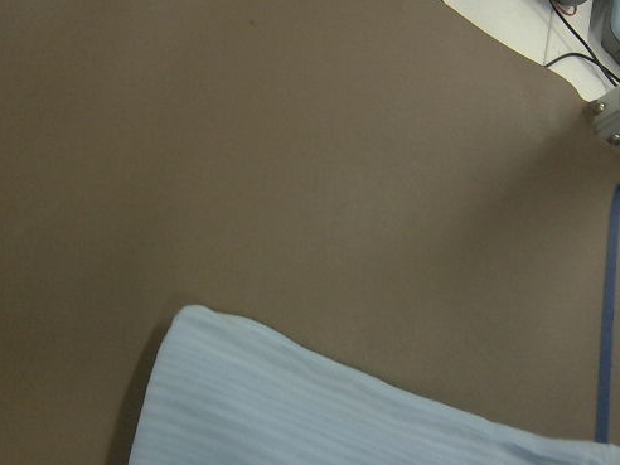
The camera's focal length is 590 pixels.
Tell me how far it is between point column 102, row 29 and point column 217, row 110. (Unit: inches) Format: JSON
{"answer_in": 2.6}
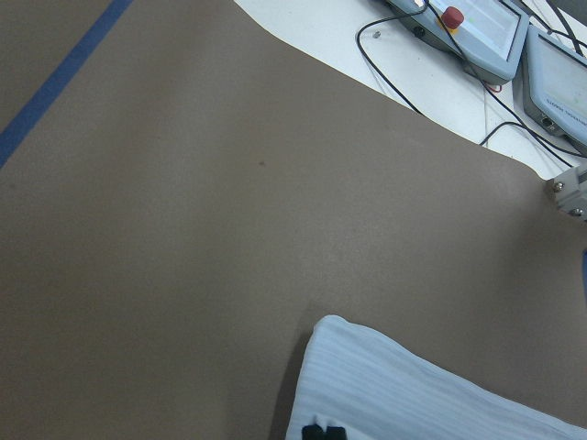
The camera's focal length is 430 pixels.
Tell me how far it is between point column 308, row 117 and point column 175, row 384. (Unit: inches) Format: JSON
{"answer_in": 7.5}
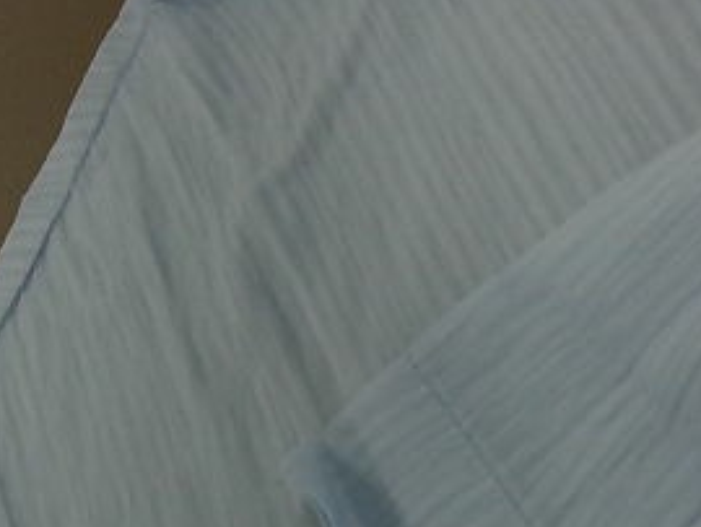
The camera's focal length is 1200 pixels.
Tell me how far it is between point column 639, row 364 and point column 273, row 120. (Unit: inches) Format: JSON
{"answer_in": 4.7}
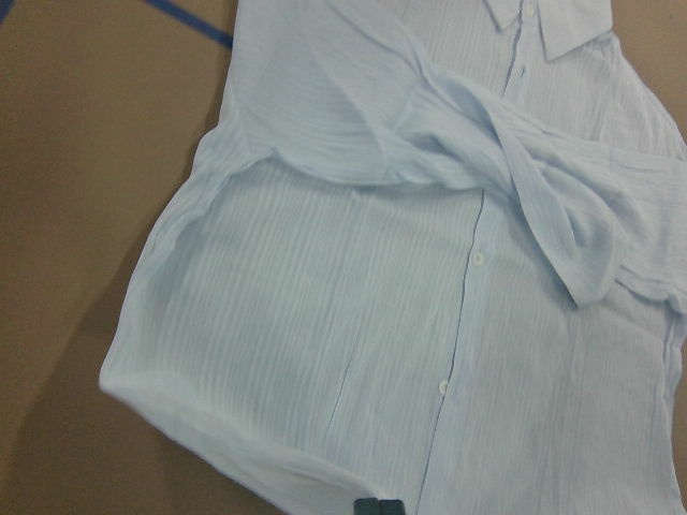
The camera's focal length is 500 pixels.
Tell me how far it is between point column 319, row 263 and point column 44, row 315. (Unit: inches) Format: JSON
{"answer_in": 6.5}
